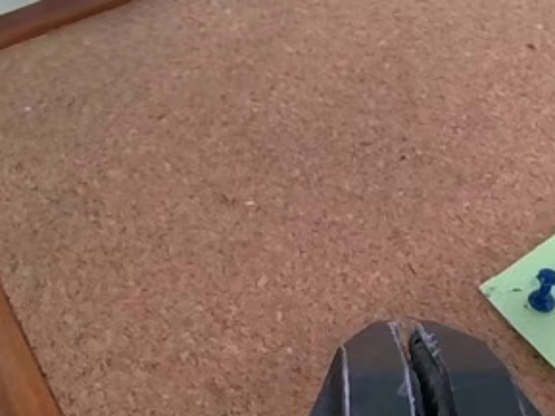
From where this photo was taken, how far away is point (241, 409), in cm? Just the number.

19.5

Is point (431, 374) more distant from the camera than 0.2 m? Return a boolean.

False

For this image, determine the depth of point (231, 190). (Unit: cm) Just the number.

24.8

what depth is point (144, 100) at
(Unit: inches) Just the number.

11.1

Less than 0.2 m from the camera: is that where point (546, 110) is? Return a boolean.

False

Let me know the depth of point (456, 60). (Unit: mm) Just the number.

283

